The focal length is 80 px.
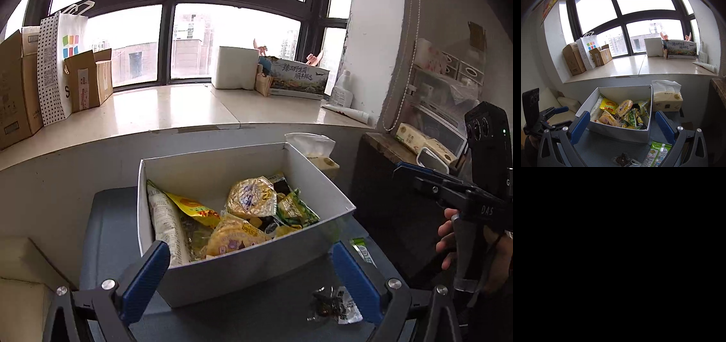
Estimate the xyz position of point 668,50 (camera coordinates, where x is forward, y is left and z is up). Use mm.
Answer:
(502, -378, 311)

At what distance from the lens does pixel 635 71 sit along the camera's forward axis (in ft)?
1.49

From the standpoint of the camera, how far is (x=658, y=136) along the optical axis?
0.24m

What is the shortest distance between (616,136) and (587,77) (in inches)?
21.60

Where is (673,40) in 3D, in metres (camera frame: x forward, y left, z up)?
(0.435, -0.405, 0.380)

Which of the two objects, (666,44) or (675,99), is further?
(666,44)

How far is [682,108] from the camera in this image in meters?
0.42

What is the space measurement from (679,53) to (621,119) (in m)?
0.65

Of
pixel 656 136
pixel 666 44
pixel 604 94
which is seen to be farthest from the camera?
pixel 666 44

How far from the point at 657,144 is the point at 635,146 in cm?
8.1

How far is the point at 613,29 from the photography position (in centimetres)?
77.7

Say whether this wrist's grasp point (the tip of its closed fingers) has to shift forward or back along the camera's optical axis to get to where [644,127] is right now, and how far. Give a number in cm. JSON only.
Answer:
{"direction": "forward", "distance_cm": 11.8}

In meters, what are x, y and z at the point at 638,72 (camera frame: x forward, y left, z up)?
(0.433, -0.093, 0.092)

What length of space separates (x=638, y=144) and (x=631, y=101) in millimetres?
174

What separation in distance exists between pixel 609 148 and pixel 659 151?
189 mm

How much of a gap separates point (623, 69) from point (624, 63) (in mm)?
129

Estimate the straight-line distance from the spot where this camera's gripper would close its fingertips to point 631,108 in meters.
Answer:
0.20

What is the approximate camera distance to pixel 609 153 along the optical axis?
0.23 metres

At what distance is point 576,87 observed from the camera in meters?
0.70

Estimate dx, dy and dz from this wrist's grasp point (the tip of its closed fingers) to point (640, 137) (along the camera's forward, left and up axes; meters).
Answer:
(0.071, -0.055, -0.108)

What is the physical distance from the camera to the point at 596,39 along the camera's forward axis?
2.824ft

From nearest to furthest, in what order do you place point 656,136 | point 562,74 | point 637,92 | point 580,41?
point 656,136 → point 637,92 → point 580,41 → point 562,74

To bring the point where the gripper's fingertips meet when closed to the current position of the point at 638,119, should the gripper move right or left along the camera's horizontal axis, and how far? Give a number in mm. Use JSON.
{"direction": "right", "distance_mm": 58}

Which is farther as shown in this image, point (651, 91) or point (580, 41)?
point (580, 41)

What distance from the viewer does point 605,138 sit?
0.29 metres

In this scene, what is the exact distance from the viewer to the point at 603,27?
76.4 centimetres

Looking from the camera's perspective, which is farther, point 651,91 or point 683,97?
point 683,97
